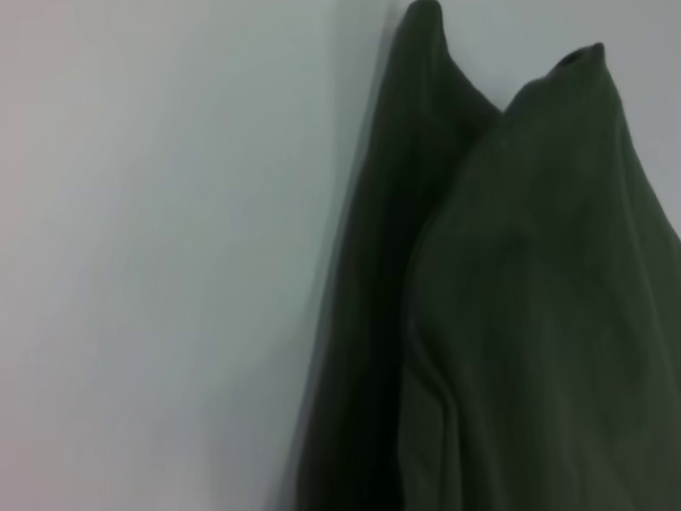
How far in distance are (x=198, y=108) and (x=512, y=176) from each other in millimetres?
87

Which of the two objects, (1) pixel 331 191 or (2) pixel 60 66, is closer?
(2) pixel 60 66

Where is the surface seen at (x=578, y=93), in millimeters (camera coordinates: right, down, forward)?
(66, -45, 226)

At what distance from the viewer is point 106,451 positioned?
163 millimetres

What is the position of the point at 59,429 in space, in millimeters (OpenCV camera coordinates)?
(-56, 35, 157)

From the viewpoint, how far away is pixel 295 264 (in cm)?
21.5

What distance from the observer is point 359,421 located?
19.7 centimetres

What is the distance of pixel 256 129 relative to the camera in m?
0.219

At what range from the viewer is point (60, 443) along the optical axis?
157mm

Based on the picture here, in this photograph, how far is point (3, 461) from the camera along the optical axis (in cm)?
14.8

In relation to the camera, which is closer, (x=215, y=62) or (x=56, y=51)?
(x=56, y=51)

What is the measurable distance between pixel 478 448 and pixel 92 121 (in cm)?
11.9

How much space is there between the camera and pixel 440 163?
0.776 feet

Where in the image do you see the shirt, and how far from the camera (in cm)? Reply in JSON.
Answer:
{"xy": [549, 330], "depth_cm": 22.4}

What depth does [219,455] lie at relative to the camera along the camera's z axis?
0.599ft
